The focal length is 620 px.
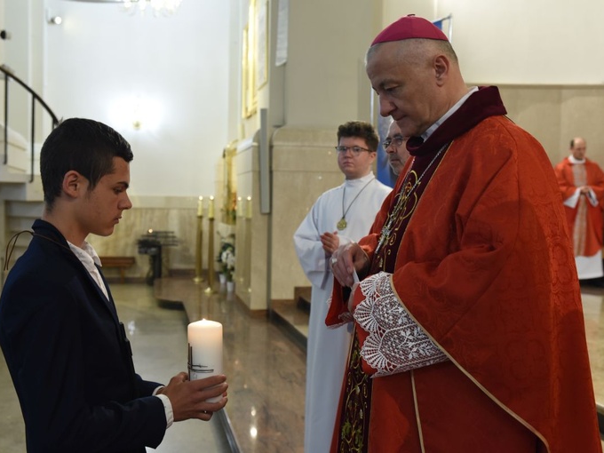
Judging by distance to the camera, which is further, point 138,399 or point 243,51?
point 243,51

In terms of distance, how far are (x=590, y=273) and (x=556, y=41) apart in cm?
316

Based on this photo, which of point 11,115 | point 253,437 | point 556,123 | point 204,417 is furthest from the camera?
point 11,115

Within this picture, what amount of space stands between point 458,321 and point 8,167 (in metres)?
7.05

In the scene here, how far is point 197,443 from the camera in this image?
4021mm

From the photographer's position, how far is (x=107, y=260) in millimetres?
11167

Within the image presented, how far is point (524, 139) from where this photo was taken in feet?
4.71

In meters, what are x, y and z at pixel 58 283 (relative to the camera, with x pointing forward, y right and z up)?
(1.20, -0.47, -0.11)

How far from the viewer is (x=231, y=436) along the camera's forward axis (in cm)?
377

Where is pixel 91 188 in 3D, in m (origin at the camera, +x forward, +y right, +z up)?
(1.34, -0.45, 0.08)

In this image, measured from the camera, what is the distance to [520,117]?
28.0 ft

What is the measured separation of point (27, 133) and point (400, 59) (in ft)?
34.5

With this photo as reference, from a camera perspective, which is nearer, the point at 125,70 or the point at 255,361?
the point at 255,361

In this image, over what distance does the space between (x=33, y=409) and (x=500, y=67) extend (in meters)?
8.51

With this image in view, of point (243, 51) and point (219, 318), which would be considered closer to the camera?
point (219, 318)

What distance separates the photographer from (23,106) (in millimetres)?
10438

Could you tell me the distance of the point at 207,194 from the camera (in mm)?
12266

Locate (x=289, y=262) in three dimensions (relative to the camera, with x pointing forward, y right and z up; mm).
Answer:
(7010, -145, -404)

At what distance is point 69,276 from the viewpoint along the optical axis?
1236 millimetres

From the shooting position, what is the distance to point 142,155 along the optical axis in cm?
1205

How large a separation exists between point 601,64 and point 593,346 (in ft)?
18.0

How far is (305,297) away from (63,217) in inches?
218

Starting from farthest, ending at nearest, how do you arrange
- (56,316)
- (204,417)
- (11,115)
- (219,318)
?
(11,115) > (219,318) > (204,417) > (56,316)
